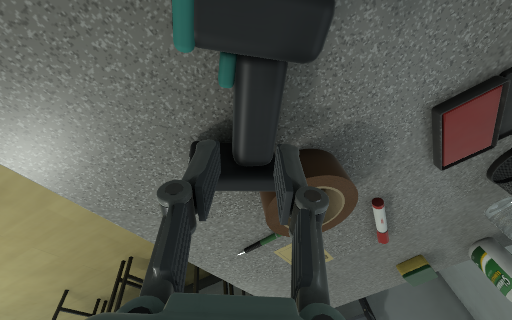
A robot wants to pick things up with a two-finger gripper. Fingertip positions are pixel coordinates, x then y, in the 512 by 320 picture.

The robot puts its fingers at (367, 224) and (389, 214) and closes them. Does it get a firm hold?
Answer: Yes

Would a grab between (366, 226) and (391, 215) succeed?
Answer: Yes

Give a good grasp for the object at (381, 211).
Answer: [[368, 224], [389, 216]]

